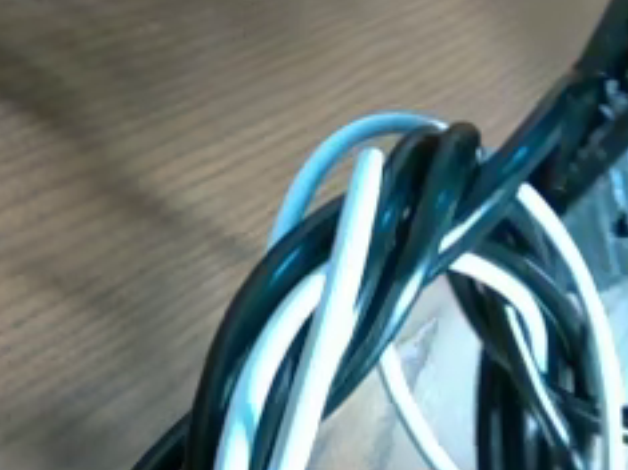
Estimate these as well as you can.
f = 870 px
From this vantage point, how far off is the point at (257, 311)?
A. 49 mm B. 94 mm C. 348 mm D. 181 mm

B.

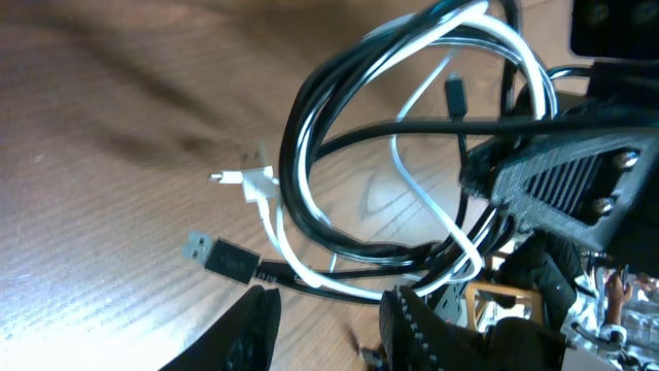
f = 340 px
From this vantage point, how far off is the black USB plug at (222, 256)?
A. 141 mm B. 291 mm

A.

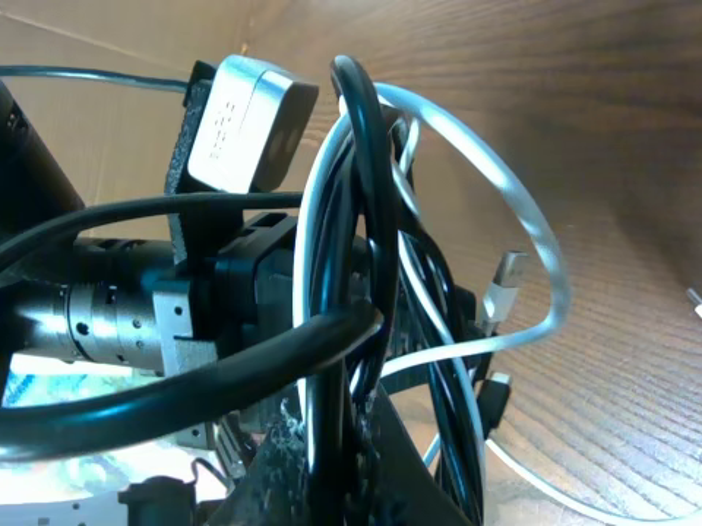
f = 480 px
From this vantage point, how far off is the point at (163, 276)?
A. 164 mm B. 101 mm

A.

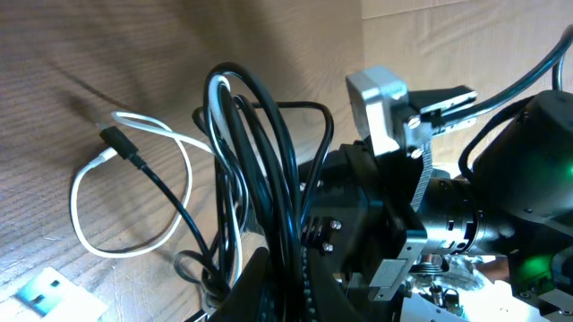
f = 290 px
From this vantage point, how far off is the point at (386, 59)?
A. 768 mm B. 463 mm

A.

